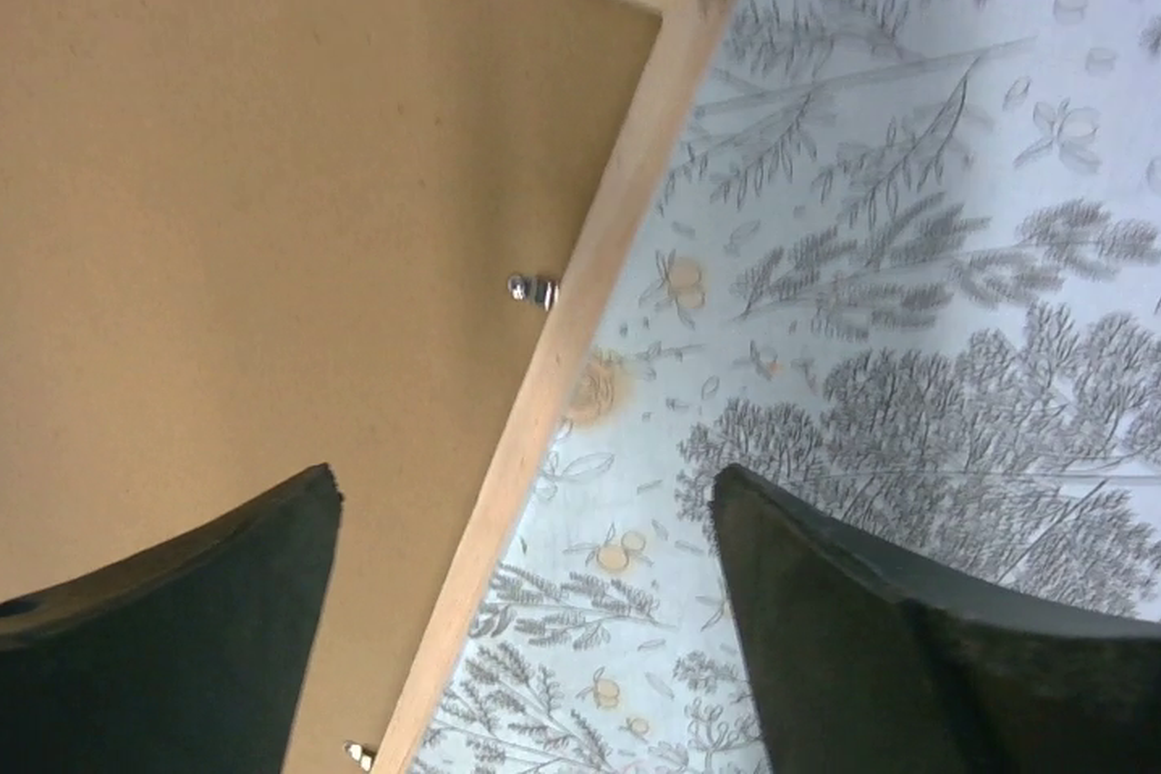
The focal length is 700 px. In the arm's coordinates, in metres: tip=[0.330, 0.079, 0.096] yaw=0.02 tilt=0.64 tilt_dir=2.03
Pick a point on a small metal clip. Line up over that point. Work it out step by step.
Small metal clip: pixel (527, 288)
Where the gripper would land: (611, 366)
Gap right in the image ≈ -0.028 m
Gap up in the image ≈ 0.026 m
Image right, in the arm's axes = (cos(yaw), sin(yaw)) = (cos(0.02), sin(0.02)) = (1.000, 0.020)
Image up, in the arm's axes = (-sin(yaw), cos(yaw)) = (-0.020, 1.000)
Move = gap right * image right + gap up * image up = -0.028 * (1.000, 0.020) + 0.026 * (-0.020, 1.000) = (-0.029, 0.025) m
Goal = tip + move = (0.330, 0.079) + (-0.029, 0.025) = (0.301, 0.104) m
Length of the move = sqrt((-0.029)^2 + 0.025^2) = 0.038 m
Lined up already (within 0.02 m)? 0.038 >= 0.02, so no
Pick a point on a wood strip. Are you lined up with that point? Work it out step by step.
Wood strip: pixel (508, 483)
Where the gripper would land: (611, 366)
Gap right in the image ≈ -0.037 m
Gap up in the image ≈ -0.048 m
Image right, in the arm's axes = (cos(yaw), sin(yaw)) = (cos(0.02), sin(0.02)) = (1.000, 0.020)
Image up, in the arm's axes = (-sin(yaw), cos(yaw)) = (-0.020, 1.000)
Move = gap right * image right + gap up * image up = -0.037 * (1.000, 0.020) + (-0.048) * (-0.020, 1.000) = (-0.036, -0.049) m
Goal = tip + move = (0.330, 0.079) + (-0.036, -0.049) = (0.294, 0.030) m
Length of the move = sqrt((-0.036)^2 + (-0.049)^2) = 0.061 m
Lined up (within 0.02 m)? 0.061 >= 0.02, so no
